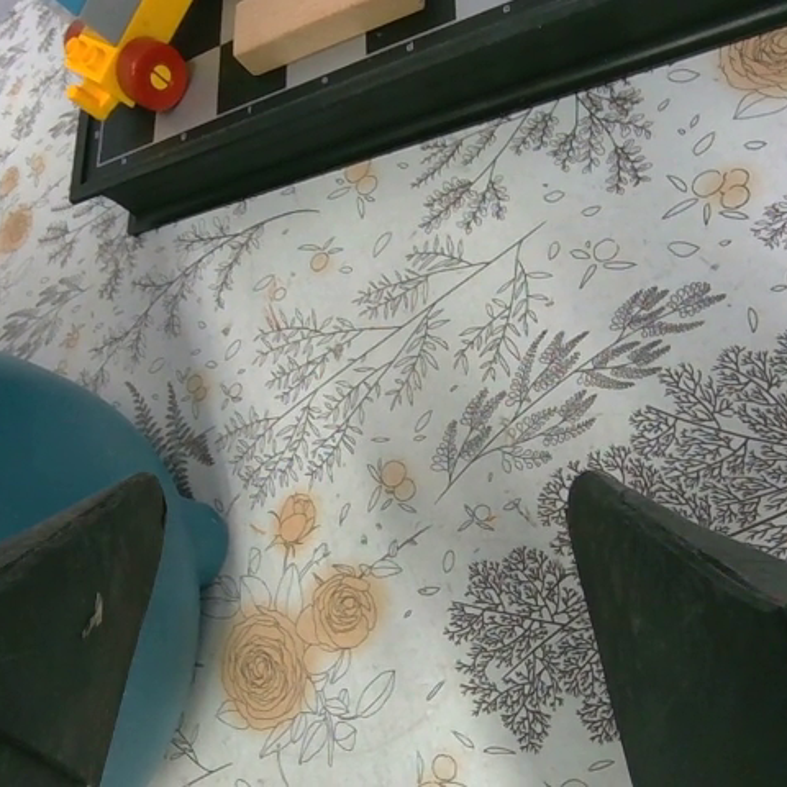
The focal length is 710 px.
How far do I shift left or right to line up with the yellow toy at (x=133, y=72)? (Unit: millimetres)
Left by 97mm.
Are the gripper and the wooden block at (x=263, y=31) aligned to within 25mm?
Nope.
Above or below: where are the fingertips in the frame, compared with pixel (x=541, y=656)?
Above.
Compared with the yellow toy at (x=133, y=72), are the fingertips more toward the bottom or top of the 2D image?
Bottom.
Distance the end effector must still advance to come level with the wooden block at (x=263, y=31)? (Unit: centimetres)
19.9cm.
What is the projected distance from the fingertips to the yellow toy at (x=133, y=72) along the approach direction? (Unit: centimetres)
20.8cm.
